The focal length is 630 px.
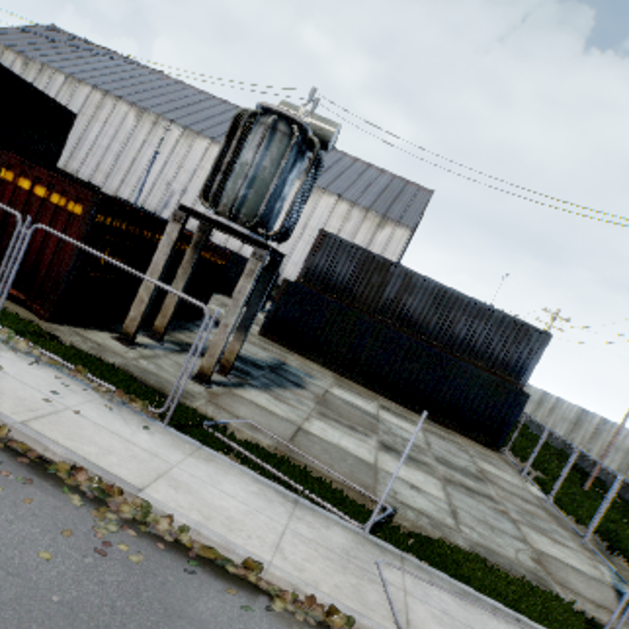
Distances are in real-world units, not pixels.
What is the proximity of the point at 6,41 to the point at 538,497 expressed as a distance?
212ft

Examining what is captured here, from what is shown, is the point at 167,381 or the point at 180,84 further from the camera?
the point at 180,84

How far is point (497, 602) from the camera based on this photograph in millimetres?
9936

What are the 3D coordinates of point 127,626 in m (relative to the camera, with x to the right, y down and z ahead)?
(-1.68, 2.80, 5.29)

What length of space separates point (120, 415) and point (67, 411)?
1.09 meters

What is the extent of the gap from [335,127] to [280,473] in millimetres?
10012

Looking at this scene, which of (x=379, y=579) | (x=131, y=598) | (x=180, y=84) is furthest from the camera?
(x=180, y=84)

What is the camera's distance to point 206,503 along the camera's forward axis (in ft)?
26.8

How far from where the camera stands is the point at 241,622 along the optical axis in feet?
20.5

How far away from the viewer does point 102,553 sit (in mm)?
6177

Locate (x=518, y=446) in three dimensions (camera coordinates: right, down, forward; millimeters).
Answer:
(11296, 7513, 36090)

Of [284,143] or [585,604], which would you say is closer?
[585,604]

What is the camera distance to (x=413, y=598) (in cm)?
847

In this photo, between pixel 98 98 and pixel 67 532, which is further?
pixel 98 98

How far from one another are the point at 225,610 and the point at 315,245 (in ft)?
87.1

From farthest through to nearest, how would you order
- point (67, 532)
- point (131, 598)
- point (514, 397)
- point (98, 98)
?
point (98, 98)
point (514, 397)
point (67, 532)
point (131, 598)

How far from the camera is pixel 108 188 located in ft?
189

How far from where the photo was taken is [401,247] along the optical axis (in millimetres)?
56296

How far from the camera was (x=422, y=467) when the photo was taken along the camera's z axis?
17575 mm

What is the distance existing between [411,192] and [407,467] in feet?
169

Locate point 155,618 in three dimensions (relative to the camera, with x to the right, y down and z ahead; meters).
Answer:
(-1.51, 2.87, 5.59)

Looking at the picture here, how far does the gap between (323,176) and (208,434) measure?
5101 centimetres

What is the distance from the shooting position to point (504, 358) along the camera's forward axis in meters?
31.2
